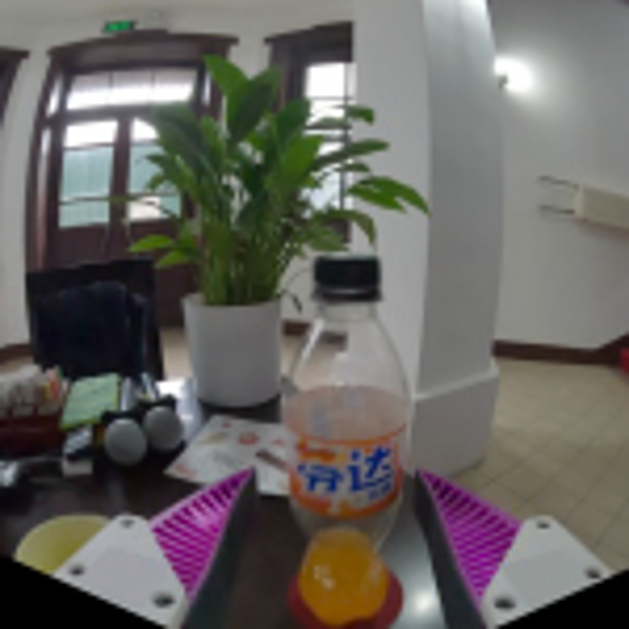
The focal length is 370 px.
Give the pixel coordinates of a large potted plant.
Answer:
(249, 207)

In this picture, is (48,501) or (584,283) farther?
(584,283)

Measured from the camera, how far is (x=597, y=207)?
2265 millimetres

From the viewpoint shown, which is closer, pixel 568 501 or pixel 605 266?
pixel 568 501

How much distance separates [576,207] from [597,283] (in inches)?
26.79

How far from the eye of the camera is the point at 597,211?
2.27m

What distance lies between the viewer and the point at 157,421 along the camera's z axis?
0.42 m

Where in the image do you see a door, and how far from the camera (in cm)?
(123,148), 317.4 cm

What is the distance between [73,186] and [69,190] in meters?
0.06

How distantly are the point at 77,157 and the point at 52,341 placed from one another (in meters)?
3.20

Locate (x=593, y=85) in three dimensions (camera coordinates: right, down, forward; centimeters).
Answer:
(249.6, -215.7, 203.0)

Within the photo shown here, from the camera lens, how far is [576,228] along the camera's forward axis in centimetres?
245.6

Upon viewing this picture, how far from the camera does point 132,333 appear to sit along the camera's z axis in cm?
103.0

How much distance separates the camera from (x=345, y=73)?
3208 millimetres

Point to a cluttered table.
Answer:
(23, 450)

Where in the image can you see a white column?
[429,136]

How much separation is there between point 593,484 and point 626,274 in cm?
217.6

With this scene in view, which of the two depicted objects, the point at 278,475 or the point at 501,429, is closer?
the point at 278,475

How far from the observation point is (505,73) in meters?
2.39

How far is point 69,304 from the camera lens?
0.93m

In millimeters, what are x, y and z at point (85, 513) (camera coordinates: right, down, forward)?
(-256, 213, 296)
